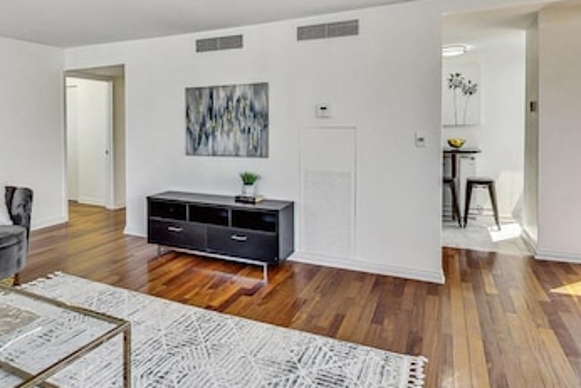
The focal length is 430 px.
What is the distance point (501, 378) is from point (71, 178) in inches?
275

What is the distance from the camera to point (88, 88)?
267 inches

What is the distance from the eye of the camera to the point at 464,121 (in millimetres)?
6510

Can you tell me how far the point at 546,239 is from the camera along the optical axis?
4.71 m

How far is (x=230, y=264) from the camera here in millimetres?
4294

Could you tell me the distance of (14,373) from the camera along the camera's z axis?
1.87m

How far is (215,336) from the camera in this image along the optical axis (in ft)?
8.94

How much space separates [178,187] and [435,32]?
3060 millimetres

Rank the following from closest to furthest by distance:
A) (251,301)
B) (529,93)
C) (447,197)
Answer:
(251,301), (529,93), (447,197)

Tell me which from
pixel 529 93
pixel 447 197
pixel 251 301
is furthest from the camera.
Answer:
pixel 447 197

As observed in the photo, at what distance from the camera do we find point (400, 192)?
13.4ft

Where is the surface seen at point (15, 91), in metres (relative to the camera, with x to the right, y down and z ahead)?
(-3.38, -1.26, 4.76)

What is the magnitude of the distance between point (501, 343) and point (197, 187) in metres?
3.20

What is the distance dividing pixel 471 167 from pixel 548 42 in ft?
7.69

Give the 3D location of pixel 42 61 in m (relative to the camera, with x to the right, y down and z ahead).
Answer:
(-3.23, -1.72, 5.07)

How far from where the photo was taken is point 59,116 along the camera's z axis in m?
5.41

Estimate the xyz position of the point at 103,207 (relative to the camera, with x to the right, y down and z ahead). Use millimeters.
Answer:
(-3162, 222, 6807)

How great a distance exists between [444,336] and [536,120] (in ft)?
9.42

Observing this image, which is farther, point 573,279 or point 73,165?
point 73,165

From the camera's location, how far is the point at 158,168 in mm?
5039

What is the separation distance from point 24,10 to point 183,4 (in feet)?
4.96

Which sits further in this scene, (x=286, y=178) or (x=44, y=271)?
(x=286, y=178)

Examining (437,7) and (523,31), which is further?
(523,31)
